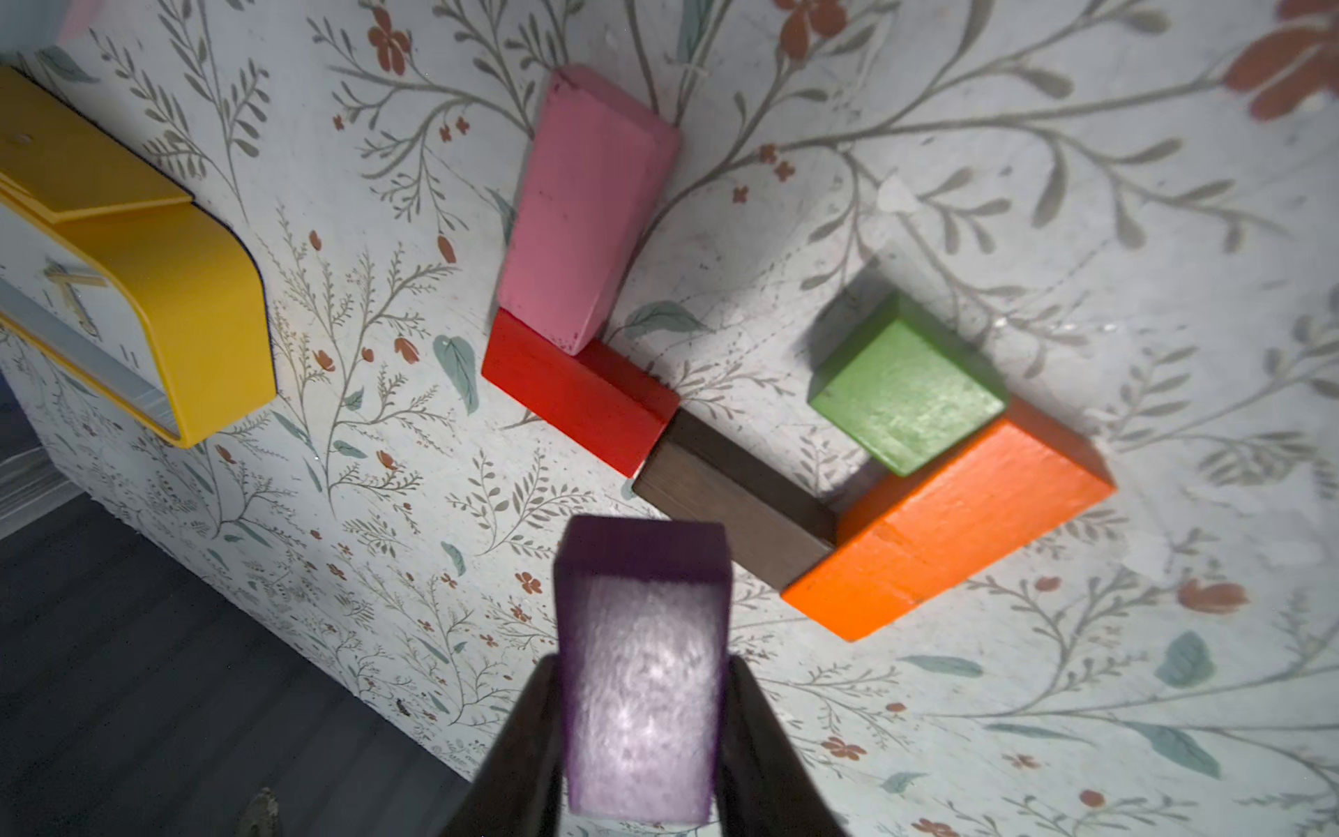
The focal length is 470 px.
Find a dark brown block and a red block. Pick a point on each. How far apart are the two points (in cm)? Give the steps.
Dark brown block: pixel (733, 499), depth ≈ 14.6 cm
Red block: pixel (578, 394), depth ≈ 14.7 cm
Gap in the image plane ≈ 5.7 cm
Depth gap = 14.7 - 14.6 = 0.1 cm
Straight-line distance = √(gap in the image plane² + depth gap²) = √(5.7² + 0.1²) = 5.7 cm
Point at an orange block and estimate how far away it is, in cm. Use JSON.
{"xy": [956, 522], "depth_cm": 12.3}
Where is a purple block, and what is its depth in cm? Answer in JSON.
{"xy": [644, 674], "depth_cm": 7.7}
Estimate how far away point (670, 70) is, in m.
0.105
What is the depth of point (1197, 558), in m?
0.119
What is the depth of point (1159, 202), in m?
0.087
